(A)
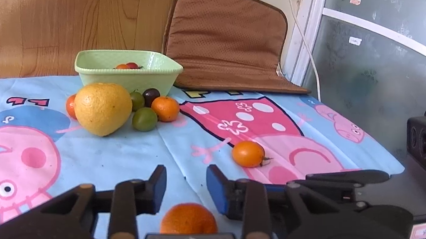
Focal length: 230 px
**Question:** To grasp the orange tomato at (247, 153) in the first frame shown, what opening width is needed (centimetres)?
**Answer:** 3.7 centimeters.

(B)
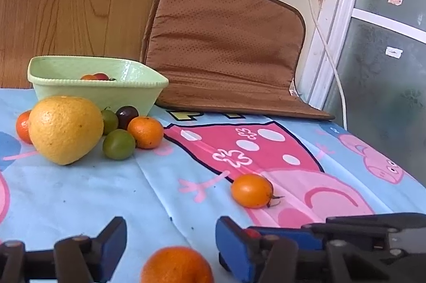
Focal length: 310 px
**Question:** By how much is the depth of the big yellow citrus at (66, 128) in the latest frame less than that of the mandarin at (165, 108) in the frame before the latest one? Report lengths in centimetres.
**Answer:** 6.6 centimeters.

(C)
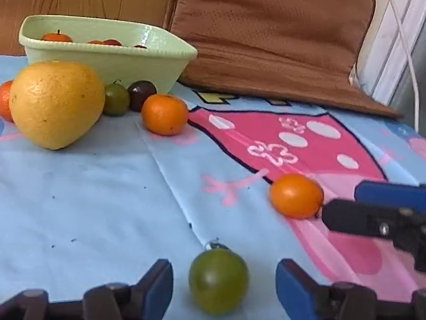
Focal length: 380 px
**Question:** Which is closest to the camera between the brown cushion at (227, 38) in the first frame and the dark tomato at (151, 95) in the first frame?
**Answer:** The dark tomato.

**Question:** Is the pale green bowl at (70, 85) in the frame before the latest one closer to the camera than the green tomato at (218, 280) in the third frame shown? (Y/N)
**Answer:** N.

